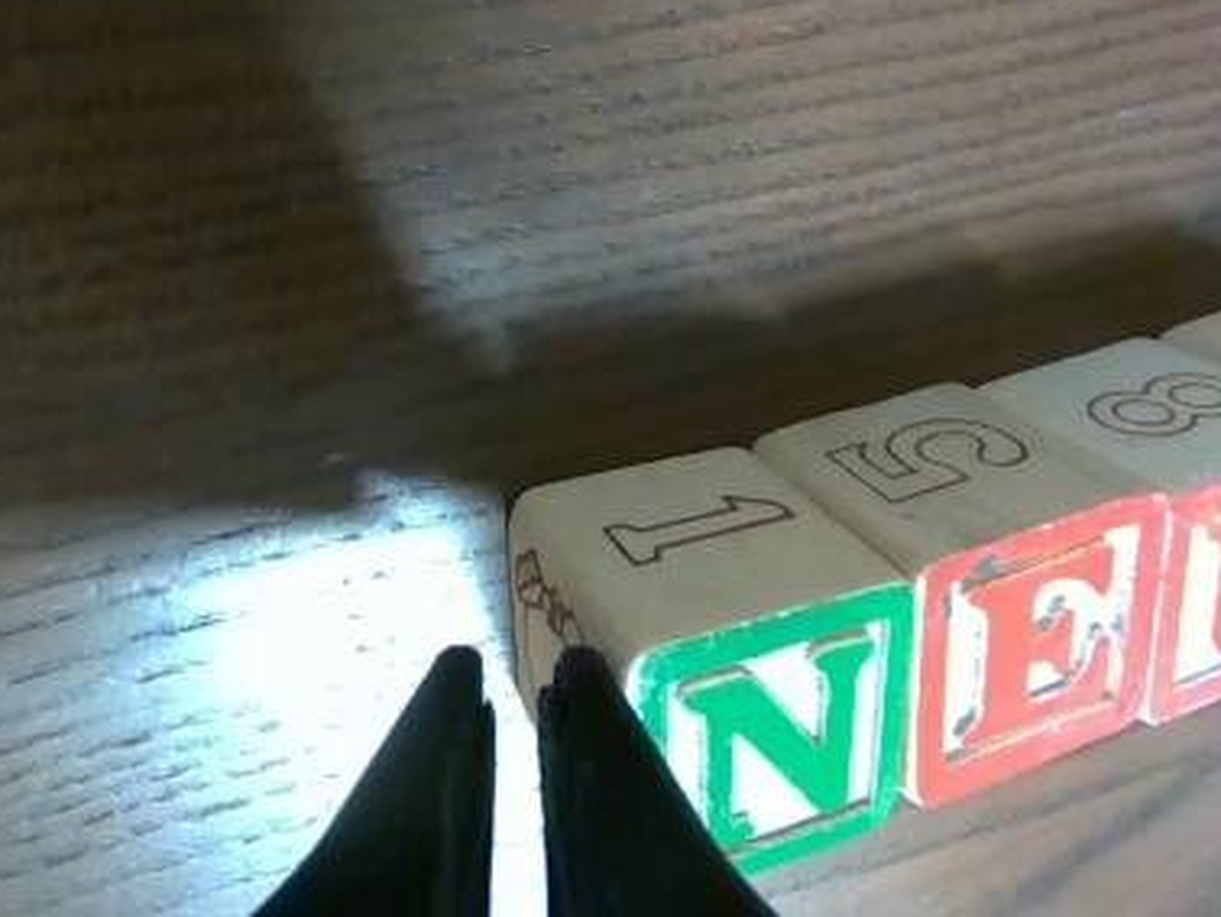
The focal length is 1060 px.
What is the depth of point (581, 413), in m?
0.11
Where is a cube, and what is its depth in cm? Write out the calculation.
Position in the image: (688, 571)
Edge pixels: (531, 490), (897, 779)
Span in the image = √((897 − 531)² + (779 − 490)²) = 466 px
True span ≈ 4.5 cm
Distance from the camera = focal length × true span ÷ span in the image = 1060 × 4.5 ÷ 466 = 10.2 cm
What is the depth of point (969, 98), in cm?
11.7
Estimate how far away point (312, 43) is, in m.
0.09
